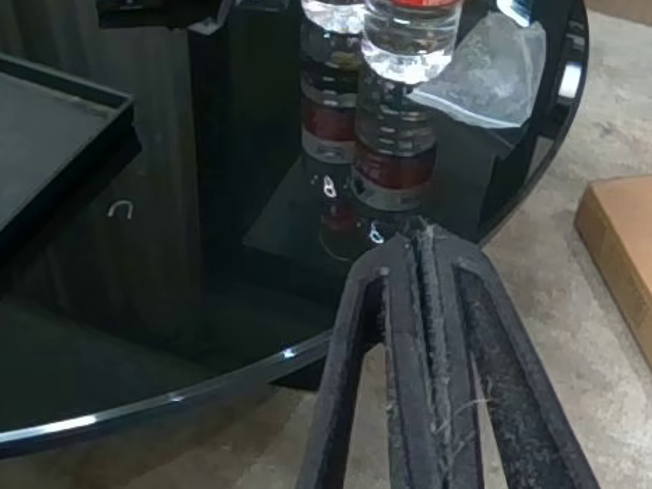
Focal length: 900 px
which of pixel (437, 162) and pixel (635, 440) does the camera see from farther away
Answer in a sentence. Pixel (635, 440) is the more distant one.
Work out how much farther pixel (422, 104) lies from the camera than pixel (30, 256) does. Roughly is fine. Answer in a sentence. Depth difference is 0.11 m.
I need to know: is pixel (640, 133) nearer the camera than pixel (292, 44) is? nope
